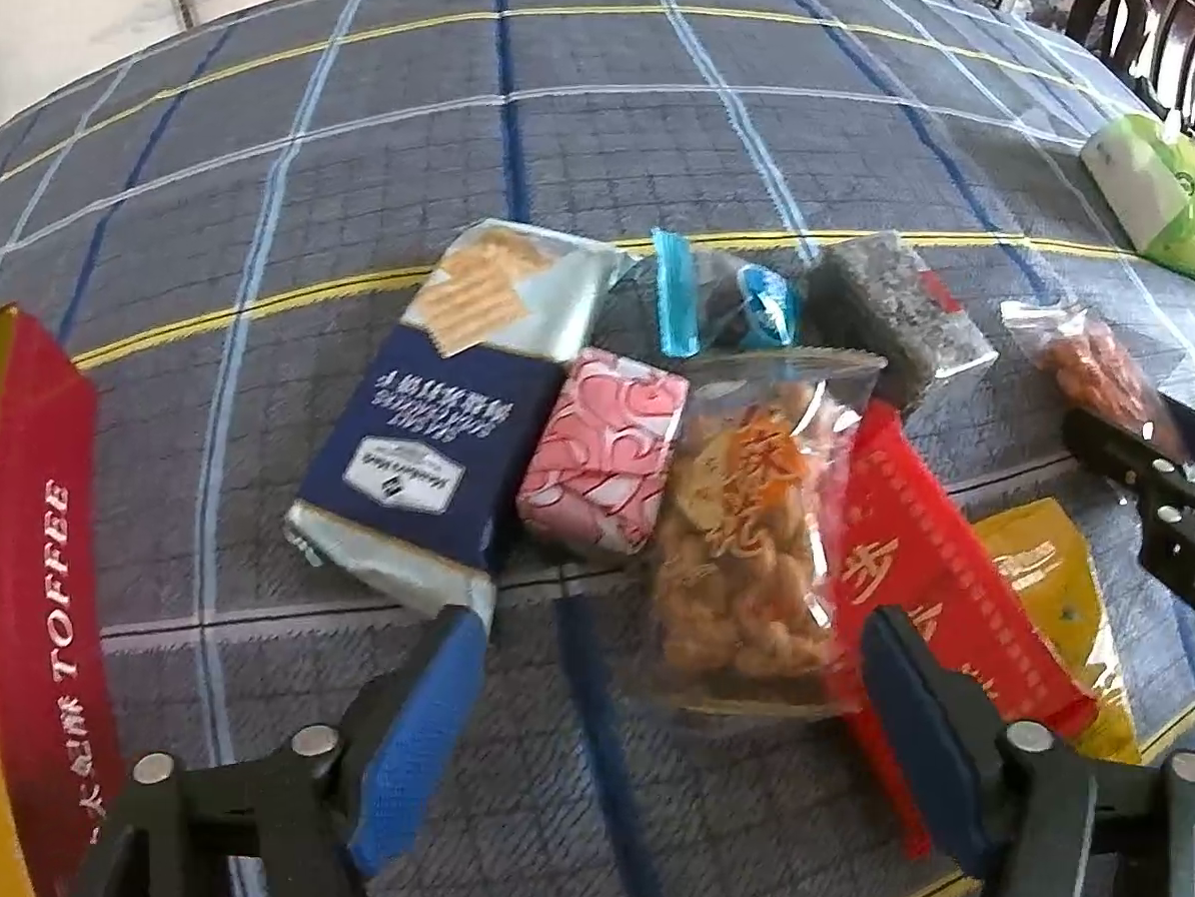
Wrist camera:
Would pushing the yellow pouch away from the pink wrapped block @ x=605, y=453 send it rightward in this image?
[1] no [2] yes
[2]
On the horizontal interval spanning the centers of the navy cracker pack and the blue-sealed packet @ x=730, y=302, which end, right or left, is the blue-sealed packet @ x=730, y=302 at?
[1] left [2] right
[2]
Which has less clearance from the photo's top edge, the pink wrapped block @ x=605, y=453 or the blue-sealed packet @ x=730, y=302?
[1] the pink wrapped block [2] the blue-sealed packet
[2]
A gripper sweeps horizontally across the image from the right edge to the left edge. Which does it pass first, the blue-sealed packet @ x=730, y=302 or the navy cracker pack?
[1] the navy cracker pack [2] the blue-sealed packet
[2]
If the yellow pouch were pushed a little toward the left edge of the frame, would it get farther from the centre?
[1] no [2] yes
[1]
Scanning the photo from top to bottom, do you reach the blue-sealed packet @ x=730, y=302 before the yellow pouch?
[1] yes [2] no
[1]
